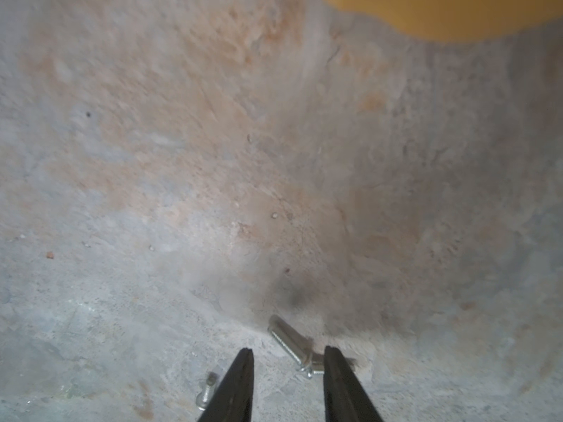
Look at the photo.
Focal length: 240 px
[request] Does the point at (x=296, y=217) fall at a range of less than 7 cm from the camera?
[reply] No
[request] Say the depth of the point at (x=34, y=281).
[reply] 11.3 cm
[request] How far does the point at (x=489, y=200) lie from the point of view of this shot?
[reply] 8.1 cm
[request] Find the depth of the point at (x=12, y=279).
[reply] 11.4 cm
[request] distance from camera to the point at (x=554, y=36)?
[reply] 6.6 cm
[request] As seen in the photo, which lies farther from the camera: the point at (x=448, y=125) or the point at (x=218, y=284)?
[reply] The point at (x=218, y=284)
